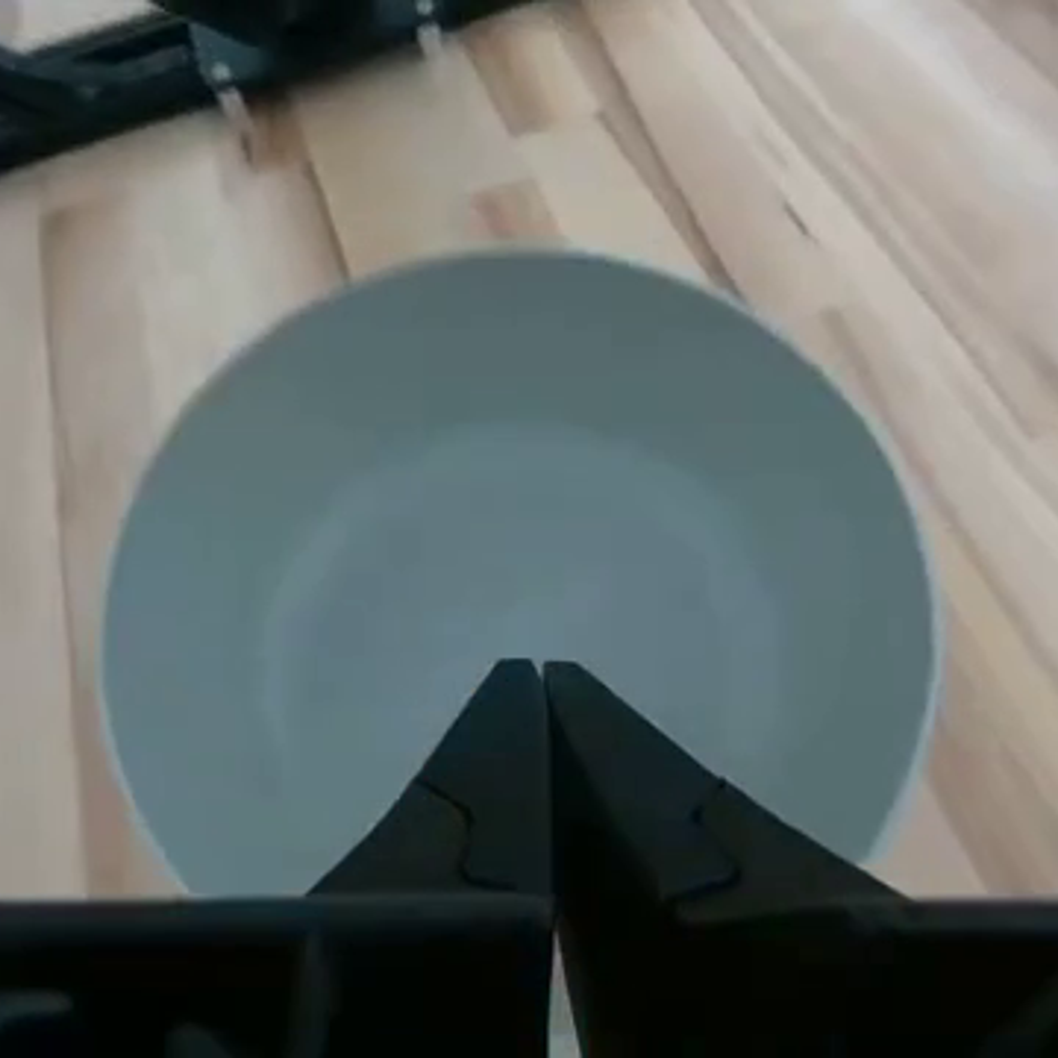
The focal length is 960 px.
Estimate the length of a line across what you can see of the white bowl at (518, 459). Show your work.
Actual span ≈ 15.4 cm
Edge pixels: (110, 591), (919, 542)
Span in the image = √((919 − 110)² + (591 − 542)²) = 810 px
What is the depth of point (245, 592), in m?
0.210
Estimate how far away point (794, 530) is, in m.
0.203
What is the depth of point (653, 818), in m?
0.069
